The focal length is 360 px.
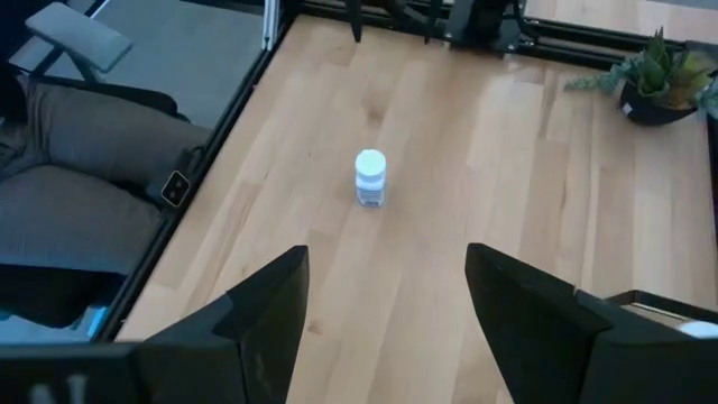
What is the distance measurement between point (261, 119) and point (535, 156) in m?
0.439

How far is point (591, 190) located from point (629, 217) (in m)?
0.059

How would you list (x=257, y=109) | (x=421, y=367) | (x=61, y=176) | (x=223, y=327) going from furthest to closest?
(x=61, y=176)
(x=257, y=109)
(x=421, y=367)
(x=223, y=327)

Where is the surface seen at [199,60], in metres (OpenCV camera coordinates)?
(-0.762, -0.675, 1.731)

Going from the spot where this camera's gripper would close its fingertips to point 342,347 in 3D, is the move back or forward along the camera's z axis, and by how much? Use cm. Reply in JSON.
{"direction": "forward", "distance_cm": 34.3}

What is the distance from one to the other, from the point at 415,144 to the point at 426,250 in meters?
0.173

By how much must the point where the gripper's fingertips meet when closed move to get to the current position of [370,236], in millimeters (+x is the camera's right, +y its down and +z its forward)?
(6, 29, 402)

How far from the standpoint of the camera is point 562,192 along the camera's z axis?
52.2cm

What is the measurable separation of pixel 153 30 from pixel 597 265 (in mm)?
2153

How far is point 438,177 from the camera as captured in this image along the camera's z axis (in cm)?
54.4

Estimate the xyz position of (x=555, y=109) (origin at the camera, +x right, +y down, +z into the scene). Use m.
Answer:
(0.316, -0.148, 0.583)

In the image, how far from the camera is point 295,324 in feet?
0.290

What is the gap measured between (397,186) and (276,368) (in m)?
0.475

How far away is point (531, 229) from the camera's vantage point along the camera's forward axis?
50.1 centimetres

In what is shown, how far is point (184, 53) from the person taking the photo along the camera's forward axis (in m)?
1.758

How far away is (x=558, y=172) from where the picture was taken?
1.756ft

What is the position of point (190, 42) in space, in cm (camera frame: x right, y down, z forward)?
(-83.2, -78.6, 178.8)

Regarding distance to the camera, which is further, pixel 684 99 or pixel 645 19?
pixel 645 19

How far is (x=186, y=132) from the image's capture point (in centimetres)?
68.9

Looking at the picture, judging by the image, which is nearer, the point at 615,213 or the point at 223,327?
the point at 223,327

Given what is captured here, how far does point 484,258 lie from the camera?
3.86 inches

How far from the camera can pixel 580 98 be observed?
0.589 metres

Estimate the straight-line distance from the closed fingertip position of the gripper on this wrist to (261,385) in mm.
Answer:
53

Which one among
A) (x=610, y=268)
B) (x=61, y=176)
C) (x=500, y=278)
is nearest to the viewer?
(x=500, y=278)

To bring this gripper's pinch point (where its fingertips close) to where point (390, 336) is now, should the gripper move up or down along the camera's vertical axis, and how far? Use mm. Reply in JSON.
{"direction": "down", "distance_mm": 148}

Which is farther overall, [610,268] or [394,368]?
[610,268]

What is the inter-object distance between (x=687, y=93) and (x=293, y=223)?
562 millimetres
